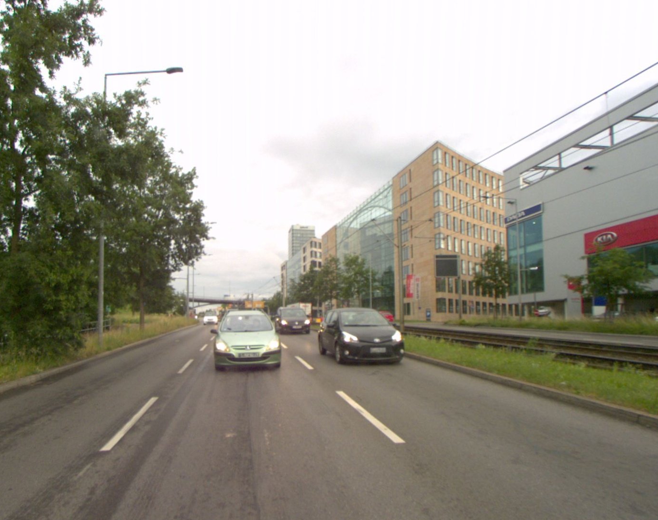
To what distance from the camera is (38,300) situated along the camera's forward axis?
991 cm

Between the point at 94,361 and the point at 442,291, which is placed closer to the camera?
the point at 94,361

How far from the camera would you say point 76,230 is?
13615 mm

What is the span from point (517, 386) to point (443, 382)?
144 cm

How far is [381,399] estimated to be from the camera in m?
7.87

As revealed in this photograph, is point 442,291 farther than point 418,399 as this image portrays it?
Yes

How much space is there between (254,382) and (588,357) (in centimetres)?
1118

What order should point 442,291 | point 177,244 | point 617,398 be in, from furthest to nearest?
point 442,291 → point 177,244 → point 617,398

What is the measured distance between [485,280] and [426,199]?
36939 millimetres

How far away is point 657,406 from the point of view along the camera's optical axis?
23.3 ft

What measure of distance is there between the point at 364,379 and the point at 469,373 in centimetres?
223

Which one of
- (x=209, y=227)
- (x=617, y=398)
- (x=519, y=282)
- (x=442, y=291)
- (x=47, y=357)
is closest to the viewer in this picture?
(x=617, y=398)

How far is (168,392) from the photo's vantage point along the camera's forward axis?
8.22 meters

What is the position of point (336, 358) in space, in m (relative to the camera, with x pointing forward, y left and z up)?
(11.95, -0.11, -2.69)

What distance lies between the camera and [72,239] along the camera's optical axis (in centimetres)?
1331

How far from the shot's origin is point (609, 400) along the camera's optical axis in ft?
24.7

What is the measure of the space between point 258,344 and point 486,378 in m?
5.02

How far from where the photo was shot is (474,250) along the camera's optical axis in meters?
83.9

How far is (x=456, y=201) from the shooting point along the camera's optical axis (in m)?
80.0

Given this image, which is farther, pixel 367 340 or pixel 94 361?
pixel 94 361

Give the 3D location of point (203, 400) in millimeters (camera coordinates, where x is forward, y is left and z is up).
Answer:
(7428, 2306, -2552)

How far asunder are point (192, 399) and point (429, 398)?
14.0ft

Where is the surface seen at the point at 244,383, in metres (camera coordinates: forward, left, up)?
(9.41, 1.95, -2.77)
